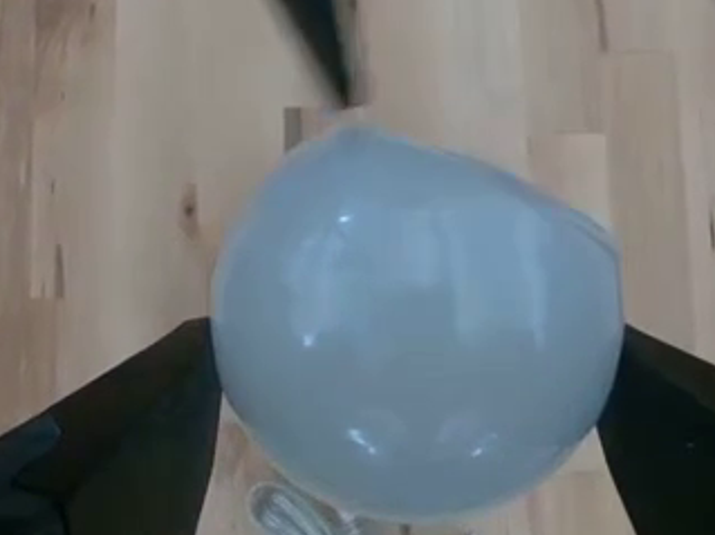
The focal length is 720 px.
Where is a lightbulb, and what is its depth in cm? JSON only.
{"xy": [415, 348], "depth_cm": 8.8}
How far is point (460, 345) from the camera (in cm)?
8.7
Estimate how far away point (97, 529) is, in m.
0.06
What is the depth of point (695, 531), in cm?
7.8
